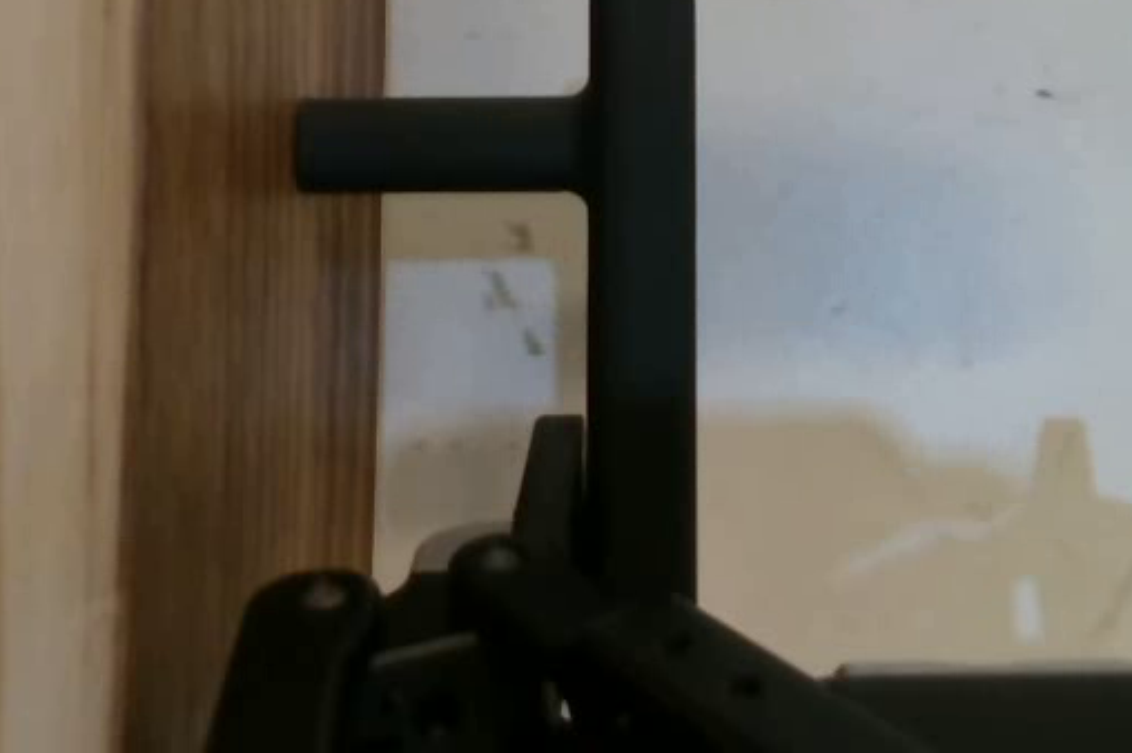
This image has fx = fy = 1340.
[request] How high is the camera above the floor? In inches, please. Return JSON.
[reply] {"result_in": 10}
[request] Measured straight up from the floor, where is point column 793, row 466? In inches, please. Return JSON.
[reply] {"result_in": 0}
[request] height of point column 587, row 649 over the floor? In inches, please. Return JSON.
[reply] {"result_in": 5}
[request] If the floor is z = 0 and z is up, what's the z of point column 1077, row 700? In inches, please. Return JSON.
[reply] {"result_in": 5}
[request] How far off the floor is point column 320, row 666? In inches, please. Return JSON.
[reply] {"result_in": 6}
